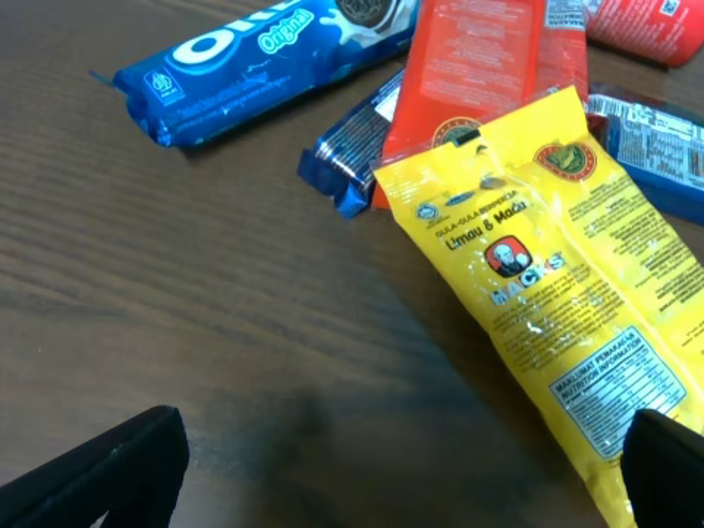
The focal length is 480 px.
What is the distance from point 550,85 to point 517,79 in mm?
17

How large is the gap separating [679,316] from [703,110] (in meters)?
0.186

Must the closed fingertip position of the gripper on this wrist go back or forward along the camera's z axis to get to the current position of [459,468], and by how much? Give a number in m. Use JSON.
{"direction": "forward", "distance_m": 0.077}

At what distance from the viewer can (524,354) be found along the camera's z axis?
0.558 feet

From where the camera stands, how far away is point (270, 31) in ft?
0.735

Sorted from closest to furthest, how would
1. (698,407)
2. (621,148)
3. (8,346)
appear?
1. (698,407)
2. (8,346)
3. (621,148)

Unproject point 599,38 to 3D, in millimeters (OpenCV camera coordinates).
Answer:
(157, -143, 286)

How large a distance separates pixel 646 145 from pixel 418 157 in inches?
5.07

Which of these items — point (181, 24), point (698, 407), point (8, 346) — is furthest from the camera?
point (181, 24)

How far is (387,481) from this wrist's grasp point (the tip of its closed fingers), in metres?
0.087

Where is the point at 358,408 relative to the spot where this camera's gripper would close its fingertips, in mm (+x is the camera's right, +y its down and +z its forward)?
(-6, 21, 87)

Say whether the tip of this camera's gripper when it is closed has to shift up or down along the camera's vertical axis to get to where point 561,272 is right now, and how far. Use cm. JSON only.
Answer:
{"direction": "up", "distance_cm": 3.1}

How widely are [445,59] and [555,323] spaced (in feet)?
0.432

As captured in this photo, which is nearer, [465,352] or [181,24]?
[465,352]

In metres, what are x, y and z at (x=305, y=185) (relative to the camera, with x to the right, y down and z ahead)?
(-0.021, -0.037, 0.231)

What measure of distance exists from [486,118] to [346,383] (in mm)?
131

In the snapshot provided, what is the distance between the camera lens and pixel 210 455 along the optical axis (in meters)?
0.172

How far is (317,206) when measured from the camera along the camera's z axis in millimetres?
226

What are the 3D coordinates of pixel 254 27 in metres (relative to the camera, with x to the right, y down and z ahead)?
(-0.044, -0.109, 0.224)

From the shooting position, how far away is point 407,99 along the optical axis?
8.45 inches

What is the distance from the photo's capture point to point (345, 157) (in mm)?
217

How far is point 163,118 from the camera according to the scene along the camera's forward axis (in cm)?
20.4

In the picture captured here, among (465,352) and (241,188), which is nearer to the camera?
(465,352)

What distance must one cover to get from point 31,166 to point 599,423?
0.259 metres

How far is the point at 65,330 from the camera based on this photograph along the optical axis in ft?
0.627

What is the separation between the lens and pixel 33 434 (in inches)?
6.80

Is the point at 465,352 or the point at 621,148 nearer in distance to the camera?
the point at 465,352
